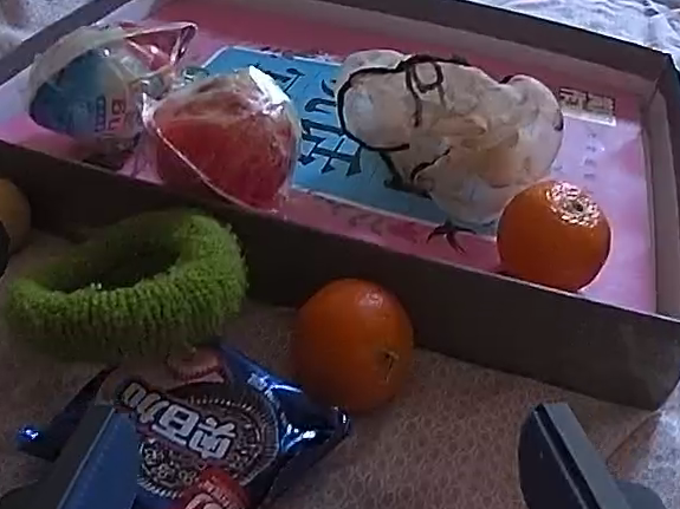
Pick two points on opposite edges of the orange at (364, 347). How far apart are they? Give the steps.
Physical size ≈ 3.5 cm
Edge pixels: (295, 326), (410, 362)
Size in pixels = √((410 - 295)² + (362 - 326)²) = 121 px
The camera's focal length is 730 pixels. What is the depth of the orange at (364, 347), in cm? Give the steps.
Distance = focal length × physical size / size in pixels = 730 × 3.5 / 121 = 21.1 cm
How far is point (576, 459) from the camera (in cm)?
9.7
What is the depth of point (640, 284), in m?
0.258
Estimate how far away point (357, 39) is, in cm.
40.8
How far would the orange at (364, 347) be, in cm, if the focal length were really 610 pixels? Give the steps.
Distance = focal length × physical size / size in pixels = 610 × 3.5 / 121 = 17.6 cm
